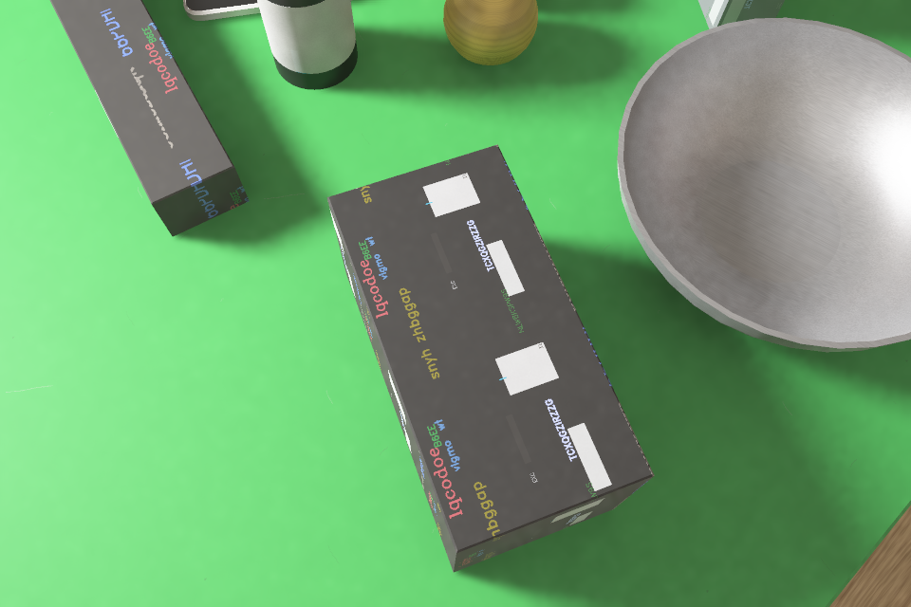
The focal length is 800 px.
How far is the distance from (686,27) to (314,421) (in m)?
0.34

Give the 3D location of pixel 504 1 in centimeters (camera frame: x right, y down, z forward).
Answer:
(2.8, -17.1, 45.4)

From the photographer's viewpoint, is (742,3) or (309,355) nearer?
(309,355)

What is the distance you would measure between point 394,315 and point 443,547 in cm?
12.2

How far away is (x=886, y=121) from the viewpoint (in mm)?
456

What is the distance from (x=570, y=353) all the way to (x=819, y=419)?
16.4cm

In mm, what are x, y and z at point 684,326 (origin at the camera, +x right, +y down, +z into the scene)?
(124, 13, 435)

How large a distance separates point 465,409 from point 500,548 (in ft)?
0.25

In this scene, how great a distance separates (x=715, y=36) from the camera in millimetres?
445

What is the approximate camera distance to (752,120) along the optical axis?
47.6 cm

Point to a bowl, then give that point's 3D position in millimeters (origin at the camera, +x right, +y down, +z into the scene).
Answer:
[777, 180], at (187, -71, 468)

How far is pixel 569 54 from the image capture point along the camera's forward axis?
50.7 centimetres

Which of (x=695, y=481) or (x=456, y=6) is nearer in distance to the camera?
(x=695, y=481)

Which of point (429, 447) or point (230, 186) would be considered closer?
point (429, 447)

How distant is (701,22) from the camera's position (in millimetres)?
520

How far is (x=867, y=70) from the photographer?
452 millimetres

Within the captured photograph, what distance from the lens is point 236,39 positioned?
1.666 ft

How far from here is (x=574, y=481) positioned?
317 mm
